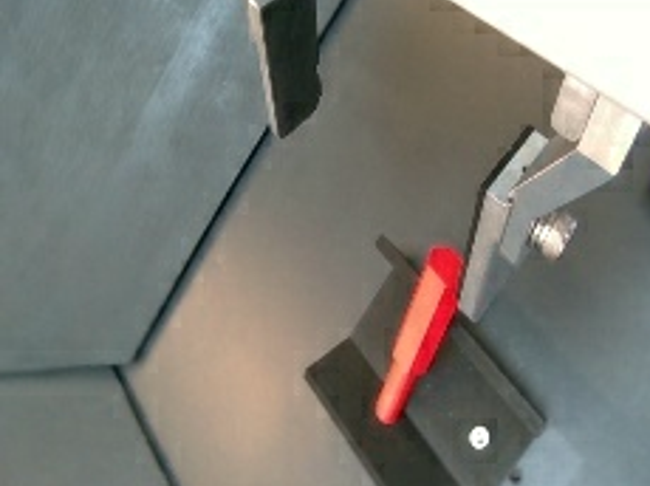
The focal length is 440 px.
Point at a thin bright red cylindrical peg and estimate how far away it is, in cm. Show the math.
Location: (433, 306)
Opposite edges: (388, 421), (454, 250)
Size in pixels = sqrt((454 - 388)^2 + (421 - 250)^2) = 183 px
True size: about 9.8 cm
Distance from the camera = focal length * true size / size in pixels = 440 * 9.8 / 183 = 23.6 cm
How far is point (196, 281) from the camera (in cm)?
38.2
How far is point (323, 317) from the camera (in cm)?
32.9
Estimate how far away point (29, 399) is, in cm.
37.4
